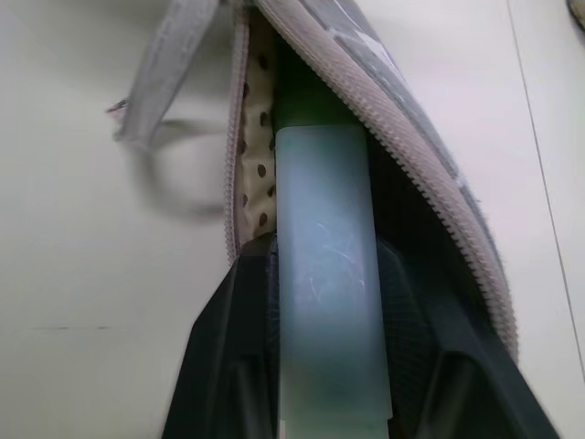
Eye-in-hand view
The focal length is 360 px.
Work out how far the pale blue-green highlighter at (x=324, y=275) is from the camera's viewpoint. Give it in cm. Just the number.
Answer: 7.5
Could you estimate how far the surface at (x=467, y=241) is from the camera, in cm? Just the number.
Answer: 6.4
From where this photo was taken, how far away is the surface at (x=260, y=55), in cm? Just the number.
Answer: 8.2
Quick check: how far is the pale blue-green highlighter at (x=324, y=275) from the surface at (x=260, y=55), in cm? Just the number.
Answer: 5.2
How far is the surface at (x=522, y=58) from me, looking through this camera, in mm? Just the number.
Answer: 294
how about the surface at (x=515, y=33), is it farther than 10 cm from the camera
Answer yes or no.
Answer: Yes.
